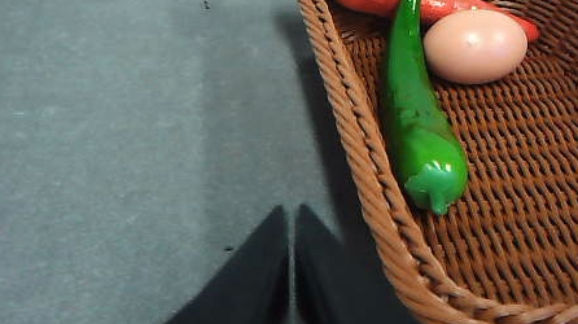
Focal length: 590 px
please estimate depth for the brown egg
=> Approx. 336 mm
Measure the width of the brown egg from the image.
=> Approx. 58 mm
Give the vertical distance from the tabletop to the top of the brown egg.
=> Approx. 53 mm
